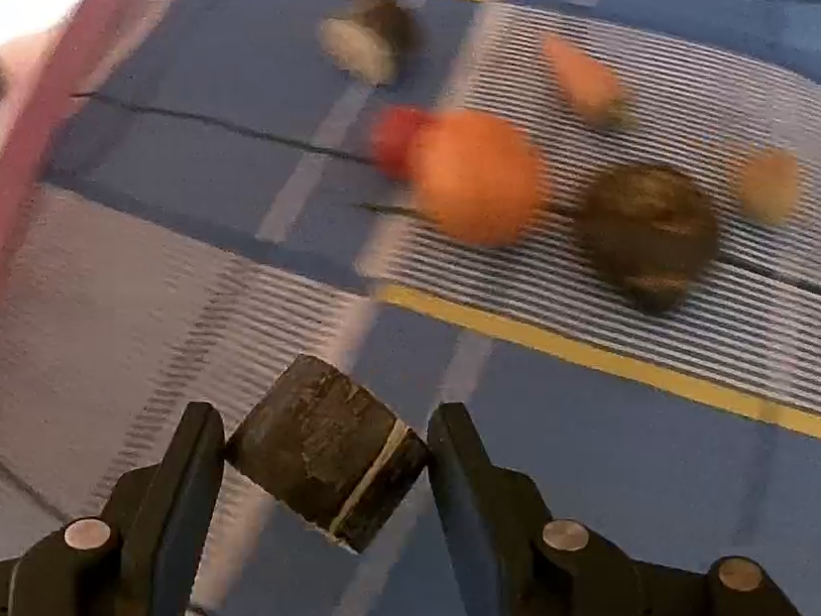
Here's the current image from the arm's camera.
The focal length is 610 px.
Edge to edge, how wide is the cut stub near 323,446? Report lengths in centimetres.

Approximately 3.1 cm.

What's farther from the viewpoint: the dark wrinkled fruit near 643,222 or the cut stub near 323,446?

The dark wrinkled fruit.

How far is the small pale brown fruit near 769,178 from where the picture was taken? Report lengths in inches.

Roughly 6.0 in.

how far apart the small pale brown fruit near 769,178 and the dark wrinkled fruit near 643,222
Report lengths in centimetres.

I get 5.5 cm.

